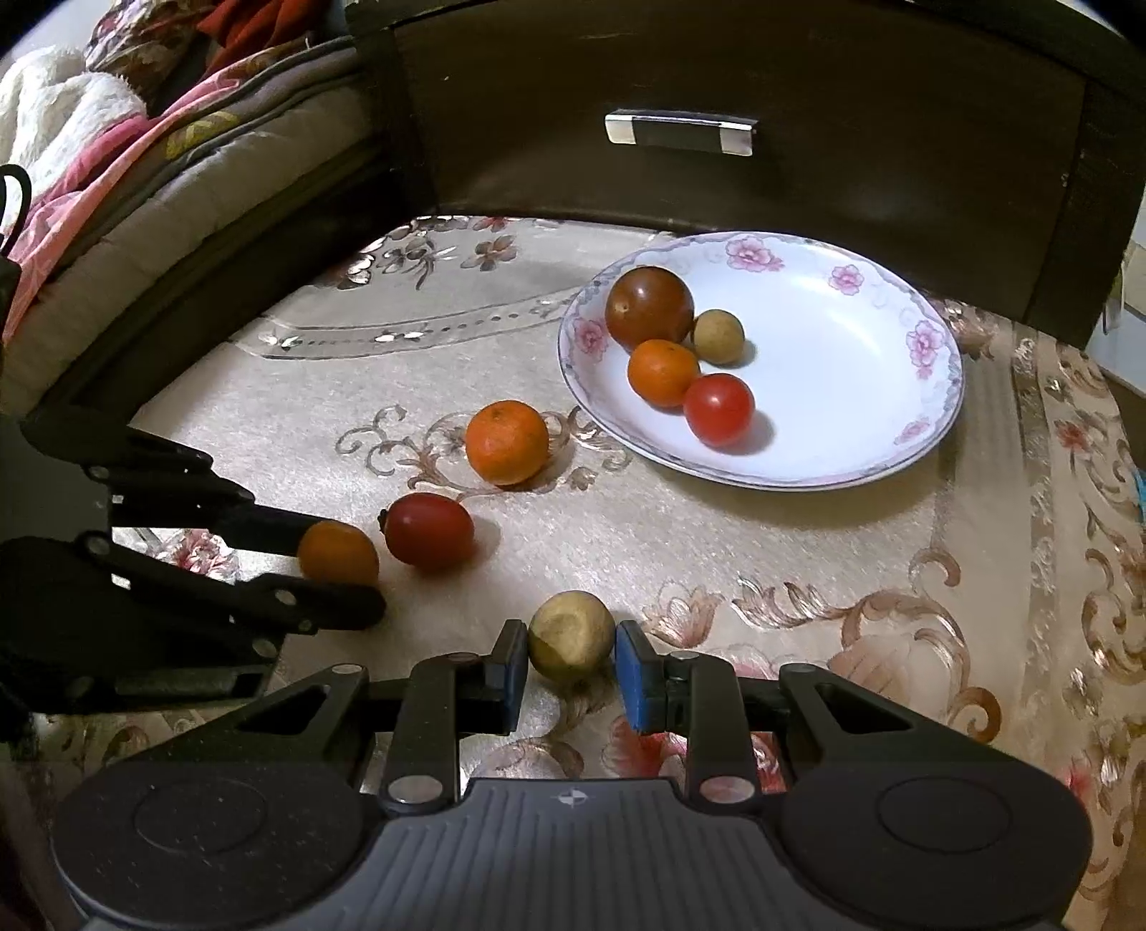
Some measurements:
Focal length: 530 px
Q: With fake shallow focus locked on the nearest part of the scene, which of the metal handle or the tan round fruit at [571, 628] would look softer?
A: the metal handle
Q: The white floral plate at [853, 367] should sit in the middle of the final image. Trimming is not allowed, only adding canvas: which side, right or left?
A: right
